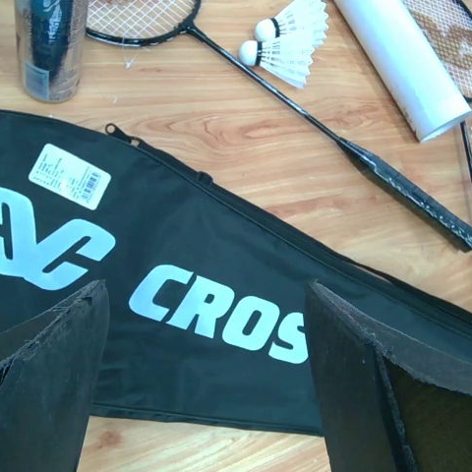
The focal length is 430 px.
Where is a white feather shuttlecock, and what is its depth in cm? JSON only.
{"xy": [280, 54], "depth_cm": 46.0}
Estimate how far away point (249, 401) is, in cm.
35.8
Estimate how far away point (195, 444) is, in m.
0.337
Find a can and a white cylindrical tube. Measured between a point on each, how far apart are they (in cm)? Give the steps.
Can: pixel (46, 31), depth ~ 31.4 cm
White cylindrical tube: pixel (432, 102), depth ~ 50.3 cm
Offset in the image plane ~ 38.7 cm
Depth offset = 50.3 - 31.4 = 18.9 cm
Total distance = sqrt(offset in the image plane**2 + depth offset**2) = sqrt(38.7**2 + 18.9**2) = 43.1 cm
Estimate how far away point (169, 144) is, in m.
0.418
